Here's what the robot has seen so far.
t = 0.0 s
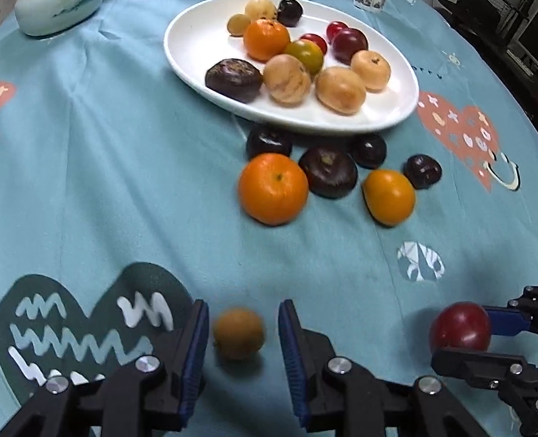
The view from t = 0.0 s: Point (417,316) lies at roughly 18.8 centimetres from the camera.
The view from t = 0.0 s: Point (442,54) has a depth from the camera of 38.4 centimetres.
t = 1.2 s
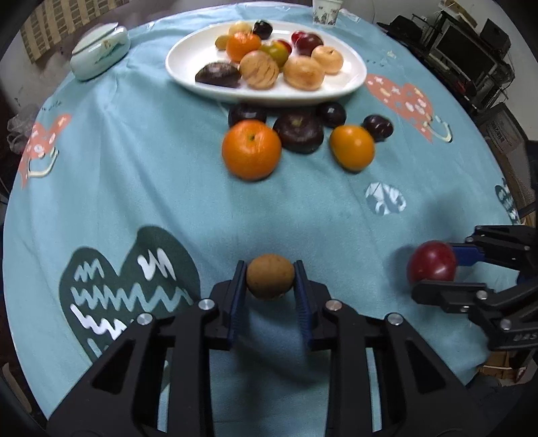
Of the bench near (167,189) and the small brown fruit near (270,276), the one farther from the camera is the bench.
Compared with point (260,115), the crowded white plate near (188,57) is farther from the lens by 4.2 centimetres.
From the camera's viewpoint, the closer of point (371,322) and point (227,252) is point (371,322).
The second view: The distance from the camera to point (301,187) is 16.2 centimetres.
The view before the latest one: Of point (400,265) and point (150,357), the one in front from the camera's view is point (150,357).
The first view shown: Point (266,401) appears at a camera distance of 14.7 centimetres.
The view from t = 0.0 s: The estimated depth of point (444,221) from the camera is 23.2 centimetres.
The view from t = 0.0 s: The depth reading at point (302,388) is 7.5 centimetres.
